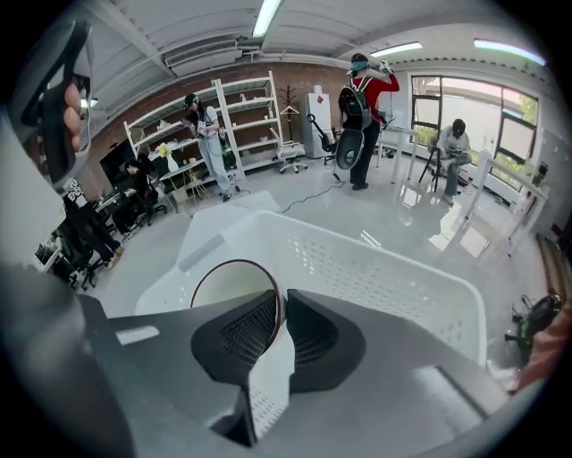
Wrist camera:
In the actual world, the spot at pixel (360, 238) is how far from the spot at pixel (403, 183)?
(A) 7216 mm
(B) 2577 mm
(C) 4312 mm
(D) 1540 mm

D

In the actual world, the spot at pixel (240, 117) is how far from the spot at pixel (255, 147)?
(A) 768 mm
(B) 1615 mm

A

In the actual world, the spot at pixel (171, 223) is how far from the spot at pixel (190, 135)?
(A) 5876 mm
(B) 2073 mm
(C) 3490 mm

B

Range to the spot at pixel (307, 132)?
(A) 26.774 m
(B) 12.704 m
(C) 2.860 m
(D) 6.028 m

C

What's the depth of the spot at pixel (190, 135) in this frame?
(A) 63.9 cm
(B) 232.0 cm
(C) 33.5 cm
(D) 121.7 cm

B

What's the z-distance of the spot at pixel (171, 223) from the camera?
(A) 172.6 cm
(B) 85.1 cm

A

